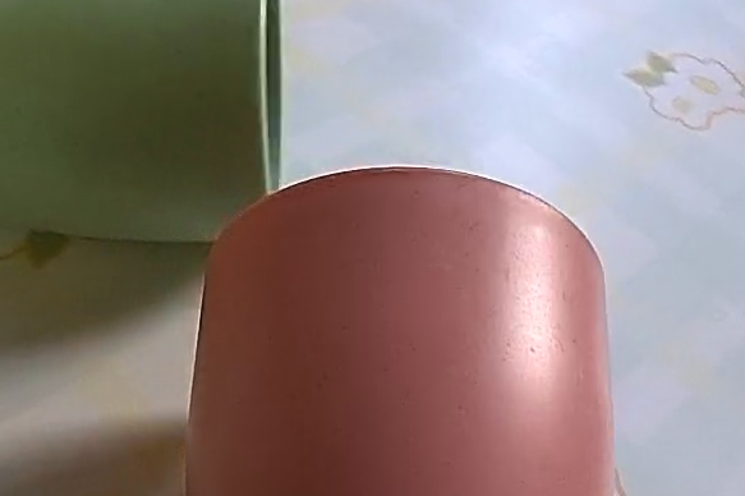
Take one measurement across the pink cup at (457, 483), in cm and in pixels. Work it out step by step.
True size ~ 5.8 cm
Opposite edges: (185, 483), (611, 483)
Size in pixels = 611 - 185 = 426 px
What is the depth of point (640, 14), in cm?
32.0
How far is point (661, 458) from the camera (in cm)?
20.2
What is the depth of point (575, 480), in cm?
12.1
